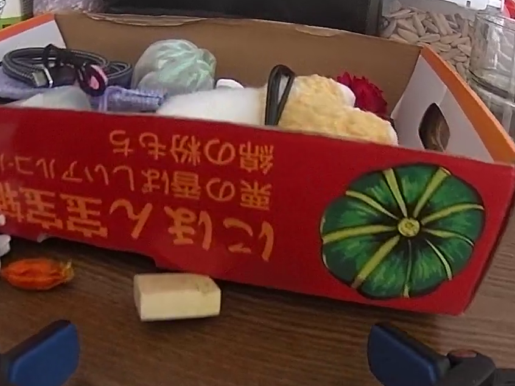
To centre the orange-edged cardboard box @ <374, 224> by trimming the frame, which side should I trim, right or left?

Left

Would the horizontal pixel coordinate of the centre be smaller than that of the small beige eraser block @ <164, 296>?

No

